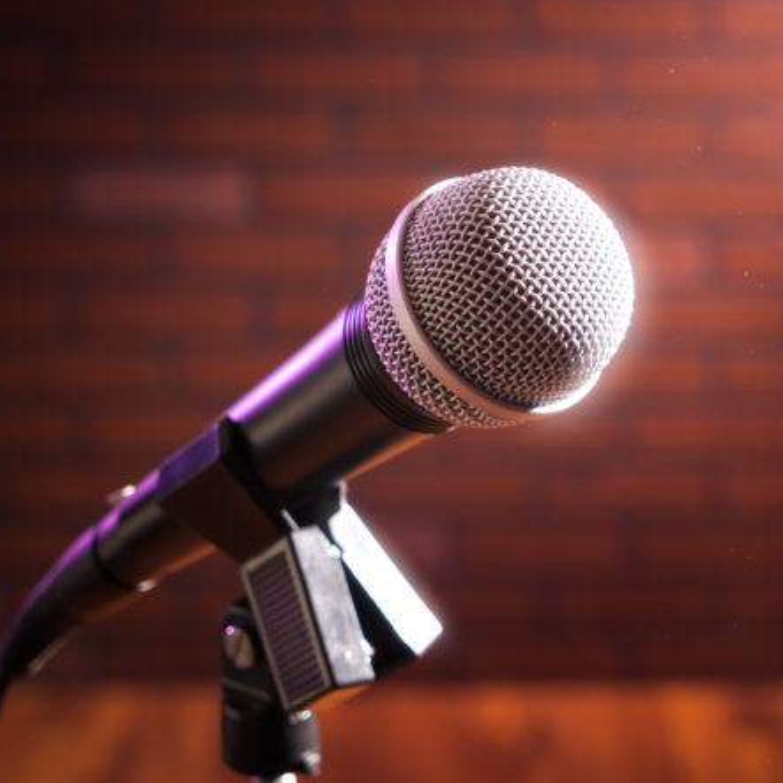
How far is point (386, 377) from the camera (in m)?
0.77
